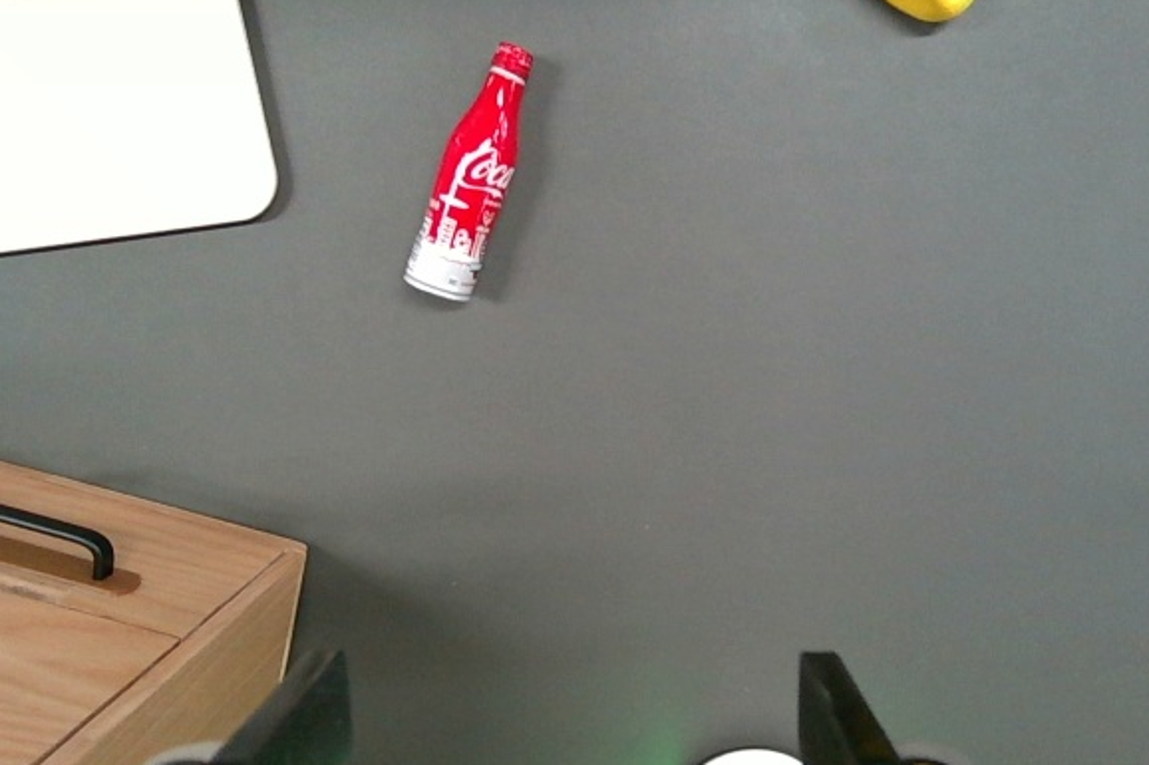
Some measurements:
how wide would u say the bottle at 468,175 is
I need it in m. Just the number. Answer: 0.050
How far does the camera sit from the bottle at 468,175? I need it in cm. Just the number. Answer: 55.0
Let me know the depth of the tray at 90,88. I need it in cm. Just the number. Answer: 58.1
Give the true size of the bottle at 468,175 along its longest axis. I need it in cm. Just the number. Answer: 18.7
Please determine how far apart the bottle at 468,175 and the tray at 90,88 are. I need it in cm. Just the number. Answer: 30.7
